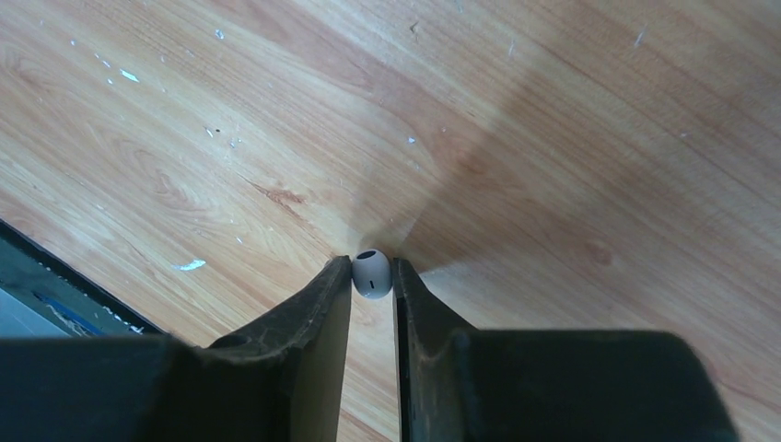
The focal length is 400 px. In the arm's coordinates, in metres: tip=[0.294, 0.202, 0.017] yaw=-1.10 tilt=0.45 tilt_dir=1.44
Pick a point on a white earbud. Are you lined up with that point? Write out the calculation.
White earbud: at (369, 262)
Going straight down, the gripper lands at: (370, 266)
Gap right in the image ~ 0.001 m
Gap up in the image ~ 0.004 m
Image right, in the arm's axes = (cos(yaw), sin(yaw)) = (cos(-1.10), sin(-1.10)) = (0.454, -0.891)
Image up, in the arm's axes = (-sin(yaw), cos(yaw)) = (0.891, 0.454)
Move = gap right * image right + gap up * image up = 0.001 * (0.454, -0.891) + 0.004 * (0.891, 0.454) = (0.004, 0.001) m
Goal = tip + move = (0.294, 0.202) + (0.004, 0.001) = (0.298, 0.203) m
Distance to move = sqrt(0.004**2 + 0.001**2) = 0.004 m
Lined up (within 0.02 m)? 0.004 < 0.02, so yes
